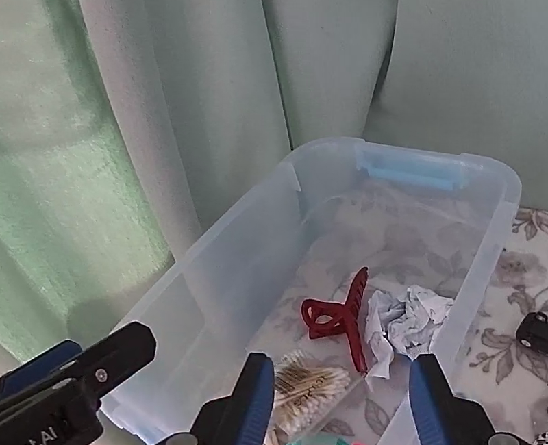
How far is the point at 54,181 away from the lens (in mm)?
370

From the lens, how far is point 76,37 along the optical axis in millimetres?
322

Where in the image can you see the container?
(474, 244)

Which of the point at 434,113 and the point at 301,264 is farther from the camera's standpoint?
the point at 301,264

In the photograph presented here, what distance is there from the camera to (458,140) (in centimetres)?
43.2

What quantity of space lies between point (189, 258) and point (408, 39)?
0.292 meters

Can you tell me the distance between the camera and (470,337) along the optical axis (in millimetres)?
358

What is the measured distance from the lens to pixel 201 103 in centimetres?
38.7

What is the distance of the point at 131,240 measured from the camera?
0.449 meters

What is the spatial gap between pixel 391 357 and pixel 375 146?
0.599ft

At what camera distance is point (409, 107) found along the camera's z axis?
17.54 inches

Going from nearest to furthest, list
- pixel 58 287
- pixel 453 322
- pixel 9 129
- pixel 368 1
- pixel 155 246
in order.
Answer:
pixel 453 322, pixel 9 129, pixel 368 1, pixel 58 287, pixel 155 246

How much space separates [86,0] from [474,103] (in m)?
0.371

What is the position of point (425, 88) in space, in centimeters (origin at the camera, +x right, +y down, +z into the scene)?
(15.6, -14.5, 41.3)

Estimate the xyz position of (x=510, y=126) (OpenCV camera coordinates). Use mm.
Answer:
(240, -104, 379)

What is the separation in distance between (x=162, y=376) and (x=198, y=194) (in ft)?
0.639

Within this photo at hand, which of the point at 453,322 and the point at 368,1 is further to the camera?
the point at 368,1

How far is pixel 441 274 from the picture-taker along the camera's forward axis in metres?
0.430
